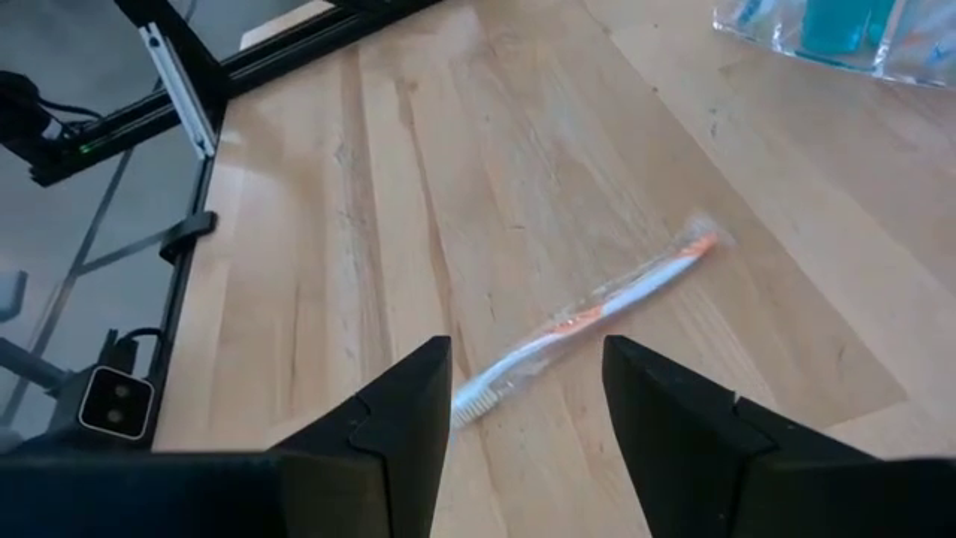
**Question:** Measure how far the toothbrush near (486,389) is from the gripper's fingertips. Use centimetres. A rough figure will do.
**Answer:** 17

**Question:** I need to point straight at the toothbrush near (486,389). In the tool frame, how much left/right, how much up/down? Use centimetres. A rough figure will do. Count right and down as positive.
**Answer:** -1, 10

